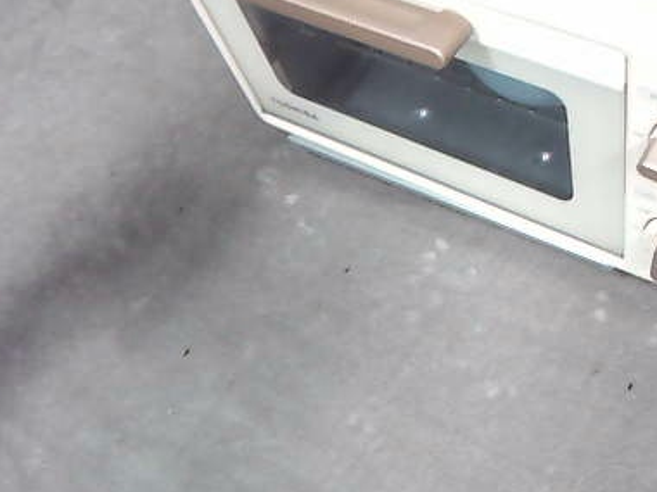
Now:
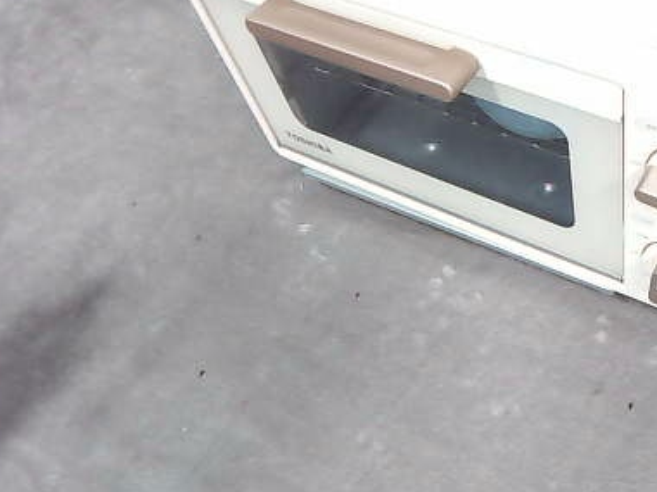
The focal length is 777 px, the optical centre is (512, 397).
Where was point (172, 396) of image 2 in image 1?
[156, 376]
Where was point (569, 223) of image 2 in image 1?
[568, 196]
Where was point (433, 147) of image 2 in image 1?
[424, 114]
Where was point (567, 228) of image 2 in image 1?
[566, 201]
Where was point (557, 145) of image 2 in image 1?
[555, 113]
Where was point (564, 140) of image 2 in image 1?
[563, 109]
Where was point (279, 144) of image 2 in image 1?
[263, 110]
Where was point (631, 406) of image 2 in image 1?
[631, 387]
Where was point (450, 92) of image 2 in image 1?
[441, 58]
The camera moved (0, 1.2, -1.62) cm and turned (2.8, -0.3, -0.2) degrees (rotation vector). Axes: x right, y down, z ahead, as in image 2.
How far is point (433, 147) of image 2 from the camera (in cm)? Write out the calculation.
In image 1: (424, 114)
Lens distortion: small
Corrected for the turn = (424, 114) rotated by (-2.8, 0.3, 0.2) degrees = (430, 156)
Disparity in y = 156 - 147 = 9 px, too small to triangulate
Depth by eye ≈ 51.6 cm
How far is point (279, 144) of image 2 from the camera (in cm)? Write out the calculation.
In image 1: (263, 110)
Lens distortion: small
Corrected for the turn = (263, 110) rotated by (-2.8, 0.3, 0.2) degrees = (272, 152)
Disparity in y = 152 - 144 = 8 px, too small to triangulate
Depth by eye ≈ 58.9 cm
